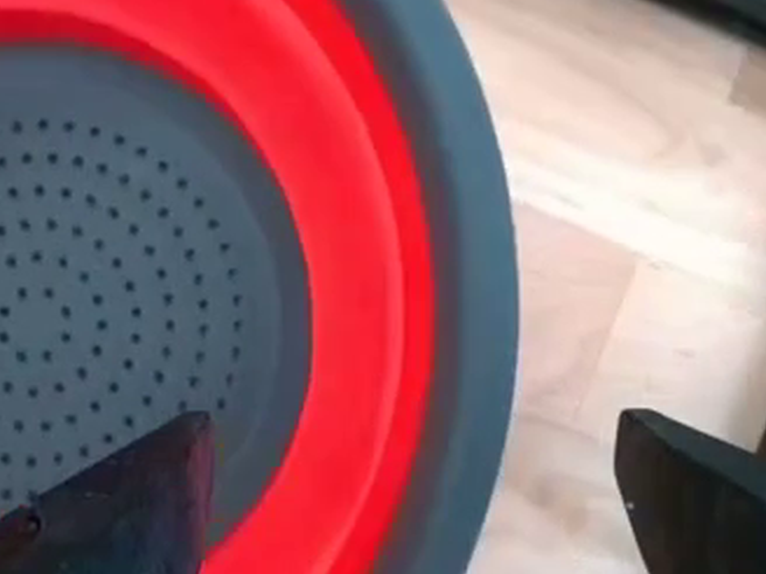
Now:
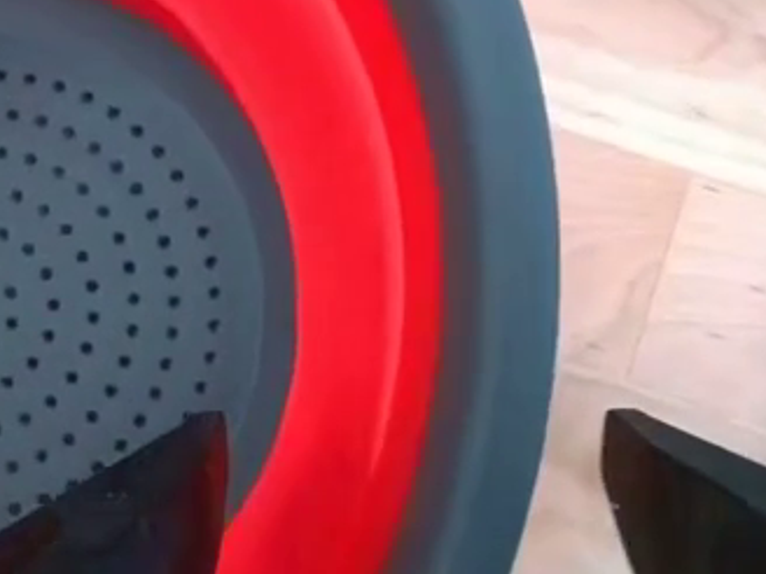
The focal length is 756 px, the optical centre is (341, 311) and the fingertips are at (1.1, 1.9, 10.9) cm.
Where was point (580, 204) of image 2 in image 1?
[546, 271]
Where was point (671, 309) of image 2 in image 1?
[615, 365]
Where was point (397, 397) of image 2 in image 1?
[395, 415]
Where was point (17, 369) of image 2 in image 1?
[68, 377]
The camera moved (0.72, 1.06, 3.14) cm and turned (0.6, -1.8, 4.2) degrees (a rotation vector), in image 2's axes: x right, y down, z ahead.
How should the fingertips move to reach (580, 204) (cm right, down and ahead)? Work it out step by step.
In image 1: (546, 271)
Lens distortion: small
With the camera's turn undone = (546, 271) rotated by (-0.6, 1.8, -4.2) degrees = (568, 263)
Disparity in y = 263 - 204 = 59 px
Pixels from centre = 263 - 311 = -48 px
Depth = (focal length × move down - pixels from centre × move ahead) / disparity = (756 × 1.06 - (-48) × 3.14) / 59 = (801.36 - (-150.72)) / 59 = 952.08 / 59 = 16.1 cm
Right of the camera = (x - centre x) × depth / focal length = (580 - 341) × 16.1 / 756 = 5.1 cm
Down from the camera = (y - centre y) × depth / focal length = (204 - 311) × 16.1 / 756 = -2.3 cm
From the fingertips = (right, down, depth) - fingertips = (5.1, -2.3, 16.1) - (1.1, 1.9, 10.9) = (4.0, -4.2, 5.2) cm
Between the fingers? no
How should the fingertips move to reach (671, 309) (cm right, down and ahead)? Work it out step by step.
In image 1: (615, 365)
Lens distortion: small
With the camera's turn undone = (615, 365) rotated by (-0.6, 1.8, -4.2) degrees = (646, 352)
Disparity in y = 352 - 309 = 43 px
Pixels from centre = 352 - 311 = 41 px
Depth = (focal length × move down - pixels from centre × move ahead) / disparity = (756 × 1.06 - 41 × 3.14) / 43 = (801.36 - 128.74) / 43 = 672.62 / 43 = 15.6 cm
Right of the camera = (x - centre x) × depth / focal length = (671 - 341) × 15.6 / 756 = 6.8 cm
Down from the camera = (y - centre y) × depth / focal length = (309 - 311) × 15.6 / 756 = 0.0 cm
From the fingertips = (right, down, depth) - fingertips = (6.8, 0.0, 15.6) - (1.1, 1.9, 10.9) = (5.7, -1.9, 4.7) cm
Between the fingers? no
